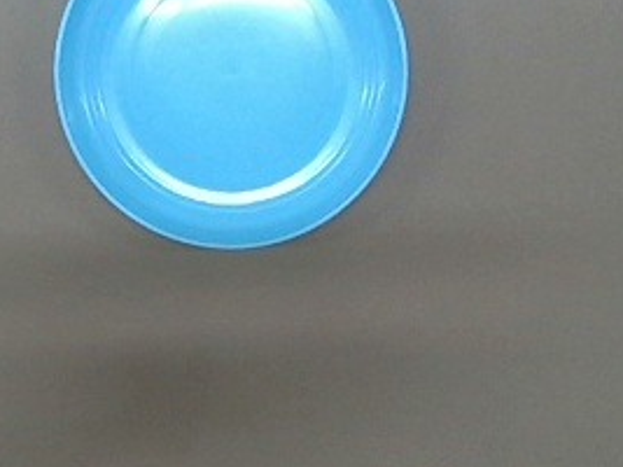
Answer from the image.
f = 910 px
Operator: what depth is the spot at (325, 75) at
(Unit: m) No need to be exact.
Robot: 0.52 m
Operator: What distance is the spot at (159, 85) from the camera at? (Unit: m) No need to be exact.
Robot: 0.51 m
Operator: Where along the depth axis is the spot at (467, 220), counting from the camera? (Unit: m) No need to be exact.
Robot: 0.55 m
Operator: what depth is the spot at (64, 260) at
(Unit: m) No need to be exact.
Robot: 0.53 m
